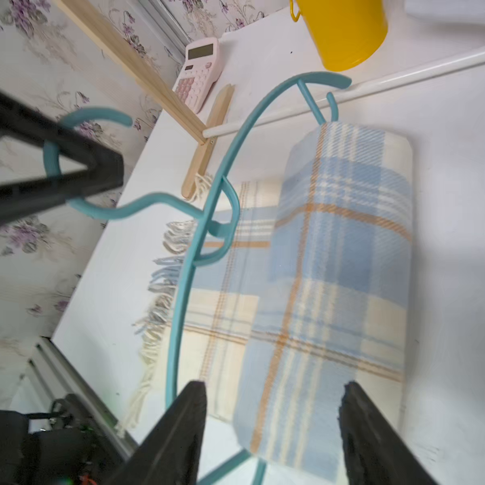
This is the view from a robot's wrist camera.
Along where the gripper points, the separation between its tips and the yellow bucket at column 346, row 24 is 0.33 meters.
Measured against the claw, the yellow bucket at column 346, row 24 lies right.
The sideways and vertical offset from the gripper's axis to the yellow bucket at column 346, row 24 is 0.09 meters right and 0.16 meters up.
